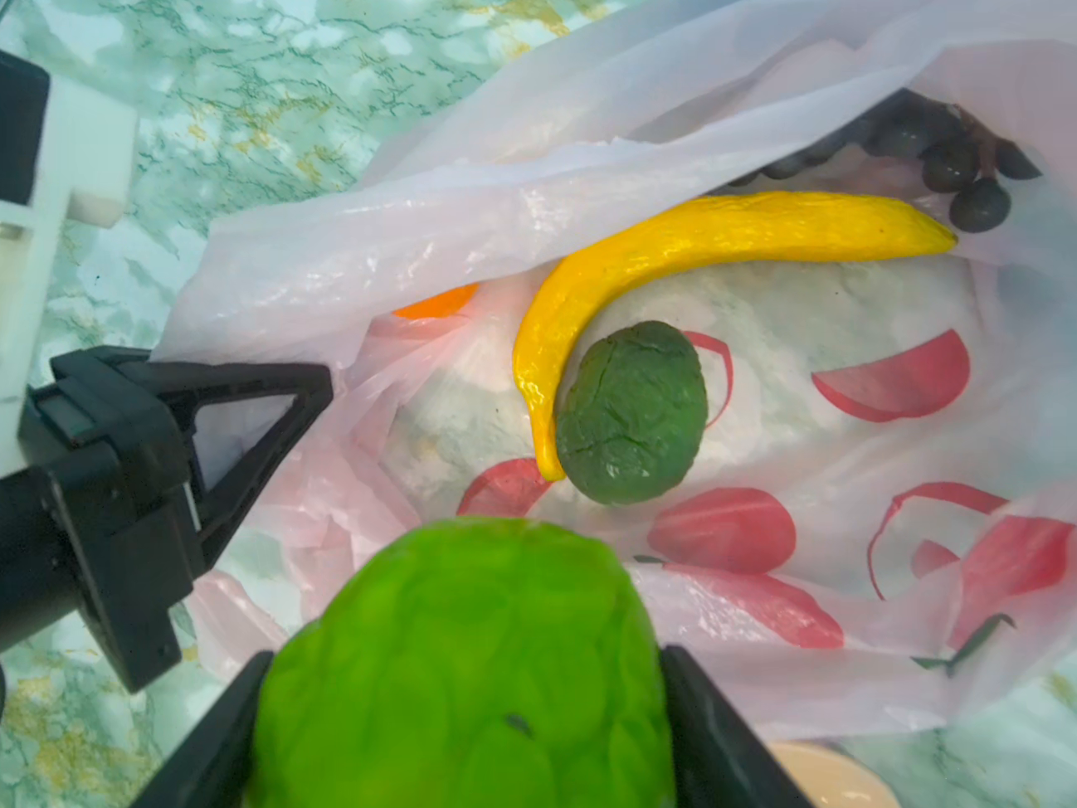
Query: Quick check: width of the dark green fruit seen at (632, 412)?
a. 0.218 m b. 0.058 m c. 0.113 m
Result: b
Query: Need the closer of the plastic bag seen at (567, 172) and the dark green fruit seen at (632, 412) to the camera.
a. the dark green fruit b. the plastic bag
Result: b
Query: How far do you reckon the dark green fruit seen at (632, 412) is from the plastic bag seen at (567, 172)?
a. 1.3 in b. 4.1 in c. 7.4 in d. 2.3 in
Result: b
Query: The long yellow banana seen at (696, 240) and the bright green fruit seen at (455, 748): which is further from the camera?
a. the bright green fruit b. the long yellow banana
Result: b
